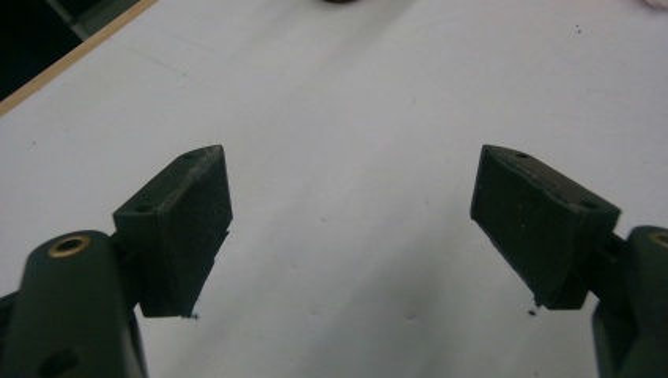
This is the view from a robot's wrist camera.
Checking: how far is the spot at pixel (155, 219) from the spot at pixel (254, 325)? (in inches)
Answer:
around 3.1 inches
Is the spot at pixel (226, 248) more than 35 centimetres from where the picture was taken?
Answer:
no
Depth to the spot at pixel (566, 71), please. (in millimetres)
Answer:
around 161 millimetres
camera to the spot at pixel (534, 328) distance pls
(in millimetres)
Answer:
around 109 millimetres
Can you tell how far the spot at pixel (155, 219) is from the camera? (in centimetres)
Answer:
around 7.1 centimetres
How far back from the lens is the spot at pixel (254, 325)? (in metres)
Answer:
around 0.135 metres
